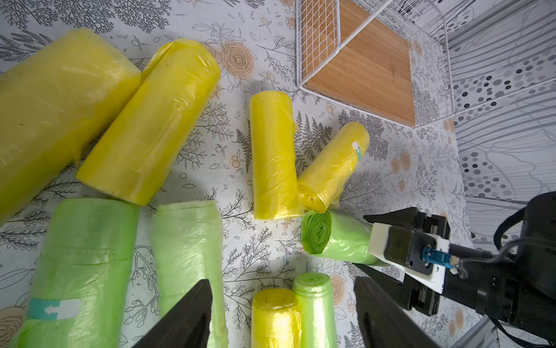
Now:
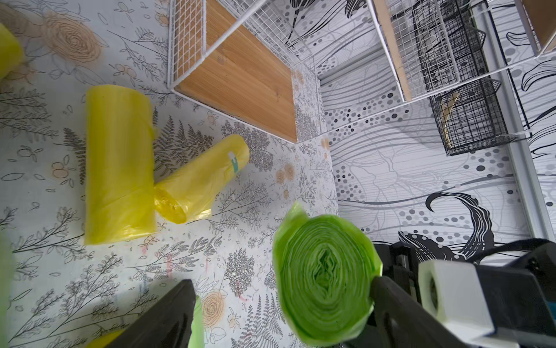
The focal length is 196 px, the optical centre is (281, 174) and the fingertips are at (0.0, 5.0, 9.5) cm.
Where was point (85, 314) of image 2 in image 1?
[253, 270]
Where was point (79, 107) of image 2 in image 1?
[243, 112]
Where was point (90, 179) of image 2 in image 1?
[255, 168]
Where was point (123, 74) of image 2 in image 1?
[267, 80]
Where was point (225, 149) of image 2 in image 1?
[348, 138]
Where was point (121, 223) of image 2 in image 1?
[280, 204]
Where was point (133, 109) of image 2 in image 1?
[282, 109]
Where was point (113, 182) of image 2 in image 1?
[272, 171]
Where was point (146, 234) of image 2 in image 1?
[295, 215]
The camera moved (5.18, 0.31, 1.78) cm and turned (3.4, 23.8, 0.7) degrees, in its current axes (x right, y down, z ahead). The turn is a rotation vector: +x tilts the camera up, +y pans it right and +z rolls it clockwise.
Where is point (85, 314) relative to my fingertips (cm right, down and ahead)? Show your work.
Same point in image 1: (253, 270)
Lens distortion: small
Without the rotation = (253, 270) rotated by (-3.4, -23.8, -0.7) degrees = (158, 304)
Shift in x = 158 - 85 = 73 px
Pixels from centre = 158 - 281 = -123 px
Depth = (focal length * move right - pixels from centre * move ahead) / shift = (196 * 5.18 - (-123) * 1.78) / 73 = (1015.28 - (-218.94)) / 73 = 1234.22 / 73 = 16.9 cm
Right of the camera: about -16.9 cm
Down from the camera: about 11.2 cm
Offset = (right, down, depth) - fingertips = (-16.9, 11.2, 16.9) - (0.0, 5.0, 9.5) = (-16.9, 6.2, 7.4) cm
Would the fingertips close on that exact spot? no
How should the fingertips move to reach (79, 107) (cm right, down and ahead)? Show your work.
Same point in image 1: (243, 112)
Lens distortion: small
Without the rotation = (243, 112) rotated by (-3.4, -23.8, -0.7) degrees = (146, 115)
Shift in x = 146 - 79 = 67 px
Pixels from centre = 146 - 281 = -135 px
Depth = (focal length * move right - pixels from centre * move ahead) / shift = (196 * 5.18 - (-135) * 1.78) / 67 = (1015.28 - (-240.3)) / 67 = 1255.58 / 67 = 18.7 cm
Right of the camera: about -19.3 cm
Down from the camera: about -6.1 cm
Offset = (right, down, depth) - fingertips = (-19.3, -6.1, 18.7) - (0.0, 5.0, 9.5) = (-19.3, -11.1, 9.2) cm
Would the fingertips close on that exact spot? no
